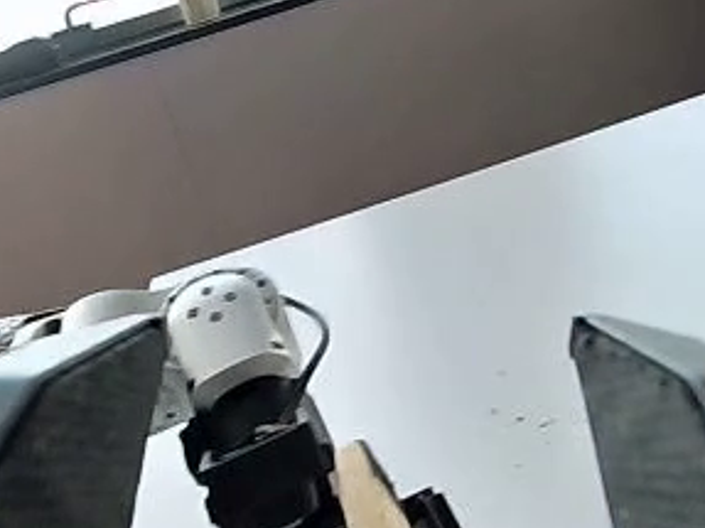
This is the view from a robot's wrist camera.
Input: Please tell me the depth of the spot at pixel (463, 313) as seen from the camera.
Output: The spot at pixel (463, 313) sits about 22.3 inches away.
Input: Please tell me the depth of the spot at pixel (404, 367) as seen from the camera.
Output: The spot at pixel (404, 367) sits about 20.6 inches away.
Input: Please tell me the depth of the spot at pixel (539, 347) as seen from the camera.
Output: The spot at pixel (539, 347) sits about 19.3 inches away.
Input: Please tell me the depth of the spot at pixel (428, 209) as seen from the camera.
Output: The spot at pixel (428, 209) sits about 31.2 inches away.
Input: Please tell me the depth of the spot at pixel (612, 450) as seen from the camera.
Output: The spot at pixel (612, 450) sits about 3.5 inches away.
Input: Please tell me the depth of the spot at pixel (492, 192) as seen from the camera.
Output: The spot at pixel (492, 192) sits about 30.6 inches away.
